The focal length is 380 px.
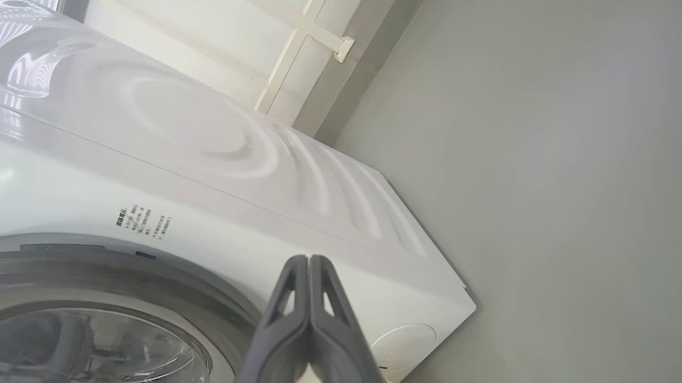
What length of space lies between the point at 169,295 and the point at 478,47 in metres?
0.771

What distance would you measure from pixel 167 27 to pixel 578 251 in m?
1.207

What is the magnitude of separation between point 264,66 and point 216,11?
8.44 inches

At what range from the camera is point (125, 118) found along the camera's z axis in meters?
0.430

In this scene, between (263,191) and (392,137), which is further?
(392,137)

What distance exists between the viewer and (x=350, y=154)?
1.139 m

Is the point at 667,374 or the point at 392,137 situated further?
the point at 392,137

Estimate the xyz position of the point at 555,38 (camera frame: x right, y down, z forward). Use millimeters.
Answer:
(346, -247, 680)

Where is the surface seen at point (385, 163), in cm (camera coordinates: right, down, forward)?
(10.4, -6.9, 95.9)

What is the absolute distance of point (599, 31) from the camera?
0.615 m

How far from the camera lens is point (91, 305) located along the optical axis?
0.359 meters

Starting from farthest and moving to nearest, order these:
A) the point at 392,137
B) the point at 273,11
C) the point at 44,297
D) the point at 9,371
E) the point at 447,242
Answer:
the point at 273,11
the point at 392,137
the point at 447,242
the point at 9,371
the point at 44,297

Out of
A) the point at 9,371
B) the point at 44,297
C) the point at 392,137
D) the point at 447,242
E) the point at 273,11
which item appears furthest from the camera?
the point at 273,11

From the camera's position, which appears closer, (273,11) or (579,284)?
(579,284)

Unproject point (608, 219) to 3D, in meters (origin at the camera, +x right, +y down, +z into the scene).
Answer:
(0.324, 0.035, 0.490)

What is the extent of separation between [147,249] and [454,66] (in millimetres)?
759

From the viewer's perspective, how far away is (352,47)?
4.019ft

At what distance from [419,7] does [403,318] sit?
2.997 ft

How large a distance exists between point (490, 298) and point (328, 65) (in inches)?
39.48

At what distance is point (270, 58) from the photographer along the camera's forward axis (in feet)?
4.187

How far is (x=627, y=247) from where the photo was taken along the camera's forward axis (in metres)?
0.460

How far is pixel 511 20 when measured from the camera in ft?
2.585

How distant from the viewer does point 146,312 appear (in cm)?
37.4
